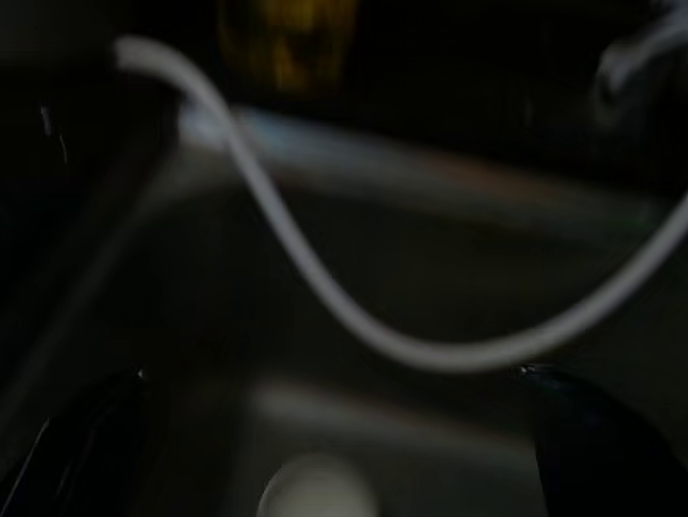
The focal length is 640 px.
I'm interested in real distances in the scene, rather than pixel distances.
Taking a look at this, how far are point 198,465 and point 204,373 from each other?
6.0 cm

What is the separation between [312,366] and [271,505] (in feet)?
0.320

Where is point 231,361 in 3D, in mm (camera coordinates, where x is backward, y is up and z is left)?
(-419, -68, 75)

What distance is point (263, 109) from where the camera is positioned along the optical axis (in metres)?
0.379

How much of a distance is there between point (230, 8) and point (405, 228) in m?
0.167

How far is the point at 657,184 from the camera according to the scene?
38.0 centimetres

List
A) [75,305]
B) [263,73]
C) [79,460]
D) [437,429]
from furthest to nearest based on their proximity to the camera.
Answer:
[437,429]
[263,73]
[75,305]
[79,460]

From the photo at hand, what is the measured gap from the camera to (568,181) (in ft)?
1.244

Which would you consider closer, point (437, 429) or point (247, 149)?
point (247, 149)

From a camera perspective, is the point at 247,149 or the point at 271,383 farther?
the point at 271,383

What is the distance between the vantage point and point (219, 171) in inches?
13.97

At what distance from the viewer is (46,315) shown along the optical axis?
0.819 feet

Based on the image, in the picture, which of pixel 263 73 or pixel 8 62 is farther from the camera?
pixel 263 73

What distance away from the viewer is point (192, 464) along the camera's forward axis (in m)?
0.396

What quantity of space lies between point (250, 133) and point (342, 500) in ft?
0.820

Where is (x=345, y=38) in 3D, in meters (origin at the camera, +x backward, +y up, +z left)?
(-0.382, 0.129, 0.000)

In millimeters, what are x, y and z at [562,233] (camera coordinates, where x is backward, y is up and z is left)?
(-381, 14, -124)

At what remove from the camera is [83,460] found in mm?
75

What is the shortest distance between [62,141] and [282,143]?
0.124 m

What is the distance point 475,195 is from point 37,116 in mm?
241

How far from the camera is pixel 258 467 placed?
1.407ft

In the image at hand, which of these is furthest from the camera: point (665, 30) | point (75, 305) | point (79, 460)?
point (665, 30)

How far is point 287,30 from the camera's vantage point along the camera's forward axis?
381 millimetres
